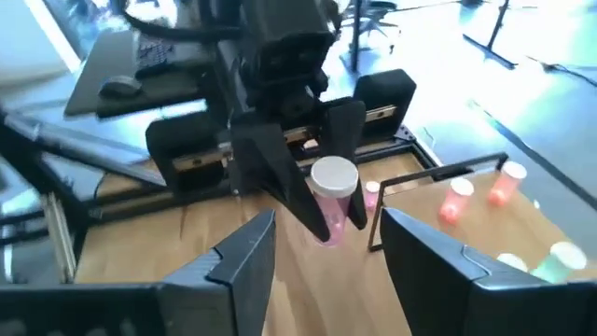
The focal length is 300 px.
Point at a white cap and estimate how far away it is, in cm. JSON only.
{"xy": [334, 173], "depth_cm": 16.1}
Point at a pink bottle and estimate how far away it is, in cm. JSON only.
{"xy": [513, 175], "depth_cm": 37.9}
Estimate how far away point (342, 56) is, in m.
2.88
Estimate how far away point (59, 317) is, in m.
0.04
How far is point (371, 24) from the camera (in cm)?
297.4
